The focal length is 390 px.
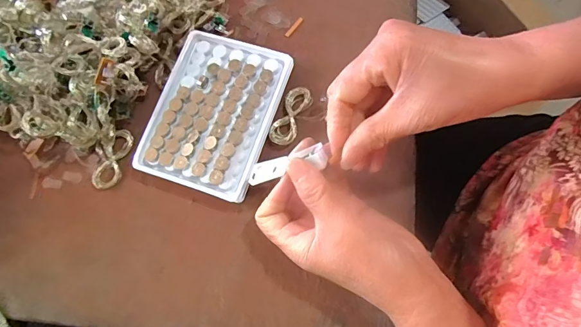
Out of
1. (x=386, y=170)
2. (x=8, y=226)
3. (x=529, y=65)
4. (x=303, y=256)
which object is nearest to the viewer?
(x=529, y=65)

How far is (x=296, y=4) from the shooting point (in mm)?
361

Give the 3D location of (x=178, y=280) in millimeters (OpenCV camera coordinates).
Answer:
(-88, 91, 306)

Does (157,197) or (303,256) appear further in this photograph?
(157,197)

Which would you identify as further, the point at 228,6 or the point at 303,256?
the point at 228,6

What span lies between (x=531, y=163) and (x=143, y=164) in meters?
0.294

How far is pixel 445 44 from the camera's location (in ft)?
0.731

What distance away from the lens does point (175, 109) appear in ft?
1.061

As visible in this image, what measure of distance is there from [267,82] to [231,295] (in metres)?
0.172

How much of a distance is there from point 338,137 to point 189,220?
148 millimetres

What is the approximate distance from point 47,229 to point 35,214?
0.78 inches

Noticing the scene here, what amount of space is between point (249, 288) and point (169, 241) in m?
0.076

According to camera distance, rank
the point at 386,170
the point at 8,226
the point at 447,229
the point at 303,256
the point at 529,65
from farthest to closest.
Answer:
the point at 447,229
the point at 8,226
the point at 386,170
the point at 303,256
the point at 529,65

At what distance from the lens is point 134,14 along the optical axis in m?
0.337

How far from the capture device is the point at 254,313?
0.296 meters

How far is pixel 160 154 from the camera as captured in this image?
0.316 metres

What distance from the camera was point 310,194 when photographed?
250 mm

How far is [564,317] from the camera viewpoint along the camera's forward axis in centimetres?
20.0

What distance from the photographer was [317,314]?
0.956ft

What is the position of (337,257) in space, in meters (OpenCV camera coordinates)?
(0.029, 0.058, 0.241)

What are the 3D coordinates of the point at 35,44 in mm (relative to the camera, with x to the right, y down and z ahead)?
(-204, -95, 313)

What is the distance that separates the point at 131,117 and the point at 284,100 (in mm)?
139

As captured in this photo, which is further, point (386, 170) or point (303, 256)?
point (386, 170)
